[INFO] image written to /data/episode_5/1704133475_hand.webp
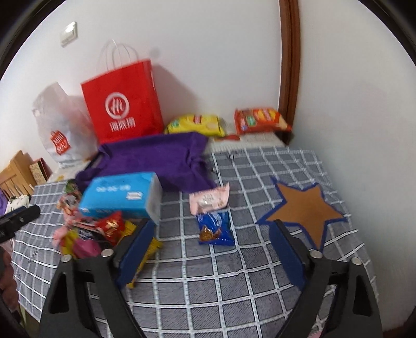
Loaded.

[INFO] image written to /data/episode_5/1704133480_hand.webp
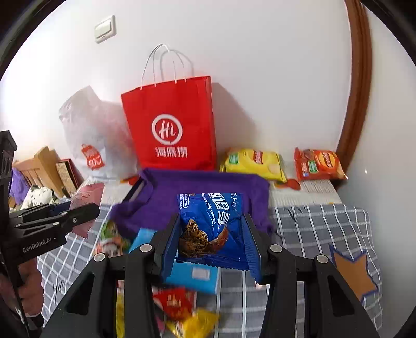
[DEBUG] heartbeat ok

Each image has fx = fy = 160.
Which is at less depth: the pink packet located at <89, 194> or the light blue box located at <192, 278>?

The pink packet is closer to the camera.

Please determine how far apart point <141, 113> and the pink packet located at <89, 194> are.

Best guess: 27.8 centimetres.

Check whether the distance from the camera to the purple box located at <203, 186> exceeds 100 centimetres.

No.

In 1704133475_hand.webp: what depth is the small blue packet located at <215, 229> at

23.9 centimetres.

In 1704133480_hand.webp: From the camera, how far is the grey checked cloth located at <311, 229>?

I'd say 29.5 centimetres.

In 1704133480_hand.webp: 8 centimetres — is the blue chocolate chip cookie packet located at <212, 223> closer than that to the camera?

No.

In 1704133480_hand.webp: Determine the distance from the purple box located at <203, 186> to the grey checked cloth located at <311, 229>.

It comes to 29.4 centimetres.

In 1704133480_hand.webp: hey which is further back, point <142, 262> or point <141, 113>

My answer is point <141, 113>.

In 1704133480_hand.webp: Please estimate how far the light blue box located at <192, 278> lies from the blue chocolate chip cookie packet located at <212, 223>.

Estimated: 14.5 centimetres.

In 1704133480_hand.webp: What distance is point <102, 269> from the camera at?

Roughly 5.4 centimetres.

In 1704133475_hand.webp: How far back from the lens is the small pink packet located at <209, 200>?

Around 27.0 centimetres.

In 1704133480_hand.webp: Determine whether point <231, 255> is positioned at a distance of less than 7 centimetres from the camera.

No.

